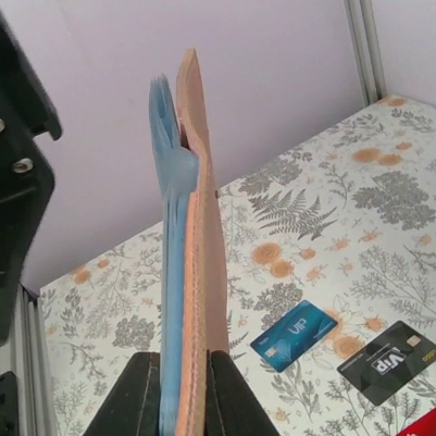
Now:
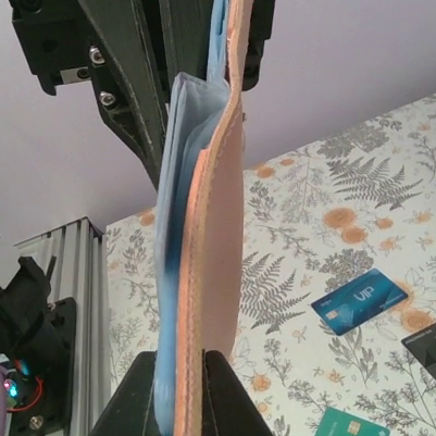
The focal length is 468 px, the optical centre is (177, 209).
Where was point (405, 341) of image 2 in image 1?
[340, 369]
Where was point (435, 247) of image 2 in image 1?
[355, 271]
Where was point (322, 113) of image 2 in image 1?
[238, 152]
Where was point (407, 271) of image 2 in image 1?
[333, 298]
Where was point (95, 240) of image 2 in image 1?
[30, 305]
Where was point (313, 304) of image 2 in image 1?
[252, 344]
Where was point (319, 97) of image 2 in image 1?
[233, 137]
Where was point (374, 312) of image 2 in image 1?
[309, 344]
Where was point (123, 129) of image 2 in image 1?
moved
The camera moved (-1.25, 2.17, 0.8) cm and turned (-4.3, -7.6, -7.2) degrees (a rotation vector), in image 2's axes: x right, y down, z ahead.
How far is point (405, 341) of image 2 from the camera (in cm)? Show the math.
Same point in image 1: (340, 369)
Lens distortion: small
Corrected for the turn = (340, 369) rotated by (4.3, 7.6, 7.2) degrees = (388, 362)
Parallax in y = 362 − 341 = 21 px
Pixels from centre = 362 − 209 = 153 px
Depth = (focal length × move down − pixels from centre × move ahead) / parallax = (468 × 2.17 − 153 × 0.8) / 21 = (1015.56 − 122.4) / 21 = 893.16 / 21 = 42.5 cm
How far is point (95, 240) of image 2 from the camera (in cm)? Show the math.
Same point in image 1: (30, 305)
Lens distortion: small
Corrected for the turn = (30, 305) rotated by (4.3, 7.6, 7.2) degrees = (89, 252)
Parallax in y = 252 − 240 = 12 px
Pixels from centre = 252 − 209 = 43 px
Depth = (focal length × move down − pixels from centre × move ahead) / parallax = (468 × 2.17 − 43 × 0.8) / 12 = (1015.56 − 34.4) / 12 = 981.16 / 12 = 81.8 cm
